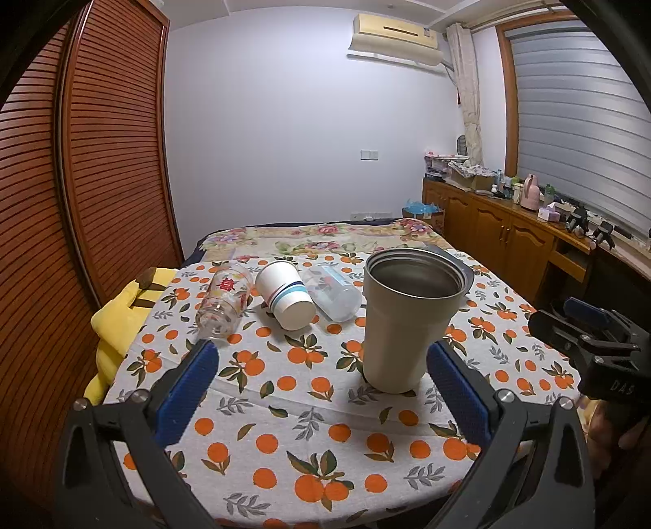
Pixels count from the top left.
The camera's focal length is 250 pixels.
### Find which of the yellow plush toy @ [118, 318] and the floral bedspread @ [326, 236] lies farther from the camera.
floral bedspread

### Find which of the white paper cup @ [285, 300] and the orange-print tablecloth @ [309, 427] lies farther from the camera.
white paper cup

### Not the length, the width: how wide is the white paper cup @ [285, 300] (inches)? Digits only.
2.3

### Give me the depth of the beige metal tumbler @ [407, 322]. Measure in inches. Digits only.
7.0

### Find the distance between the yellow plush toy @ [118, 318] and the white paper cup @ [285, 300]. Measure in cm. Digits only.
43.6

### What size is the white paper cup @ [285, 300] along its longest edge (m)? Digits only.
0.102

